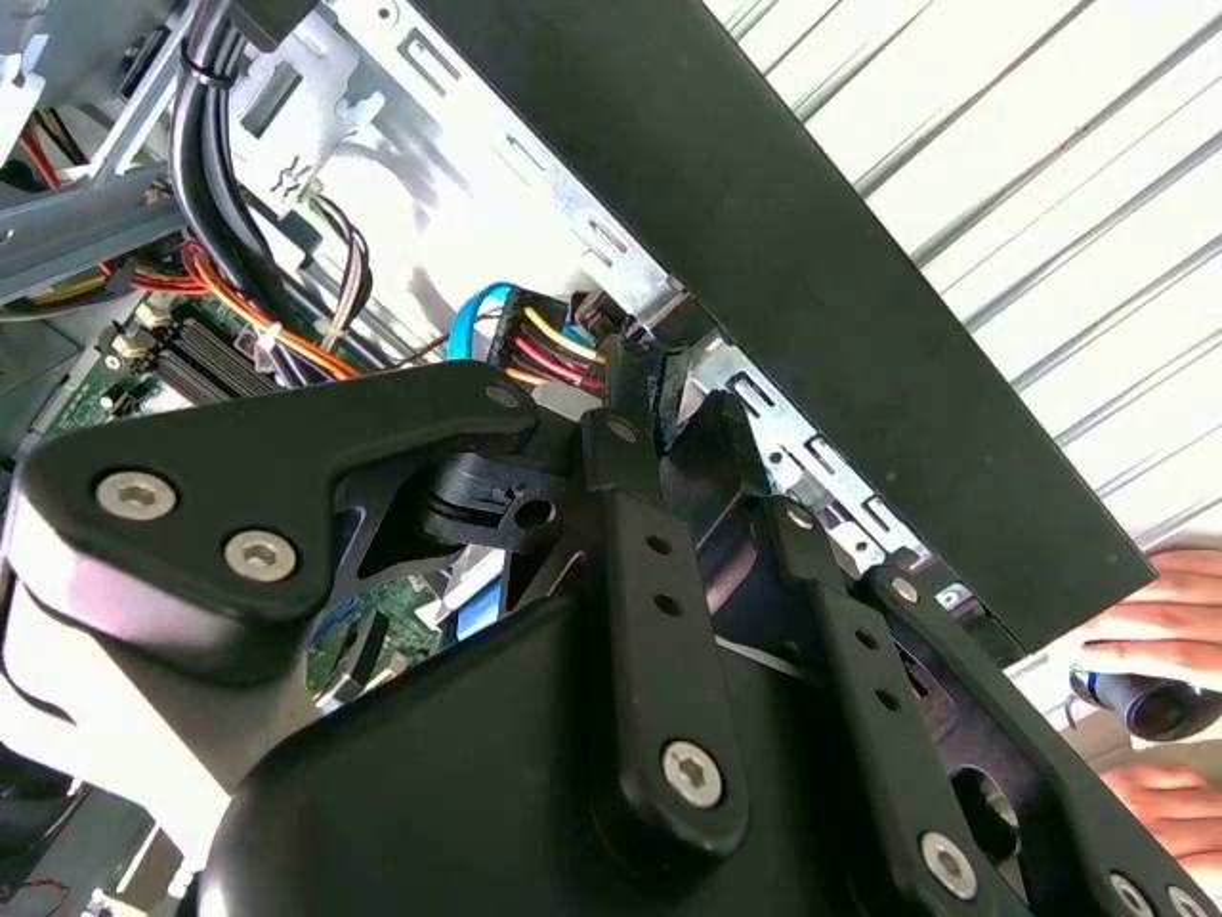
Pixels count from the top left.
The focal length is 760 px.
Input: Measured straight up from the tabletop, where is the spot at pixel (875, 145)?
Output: about 0.0 in
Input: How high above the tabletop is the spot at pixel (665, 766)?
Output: about 11.2 in
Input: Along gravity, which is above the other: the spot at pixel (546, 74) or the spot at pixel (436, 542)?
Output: the spot at pixel (436, 542)
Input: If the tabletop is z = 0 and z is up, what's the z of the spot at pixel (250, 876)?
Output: about 11.7 in
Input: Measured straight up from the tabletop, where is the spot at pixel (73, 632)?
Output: about 11.0 in
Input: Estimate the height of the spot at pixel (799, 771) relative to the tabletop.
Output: about 10.8 in
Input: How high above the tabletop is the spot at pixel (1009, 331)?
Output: about 0.0 in
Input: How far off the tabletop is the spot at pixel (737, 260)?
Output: about 6.9 in
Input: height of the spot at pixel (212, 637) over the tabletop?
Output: about 11.0 in
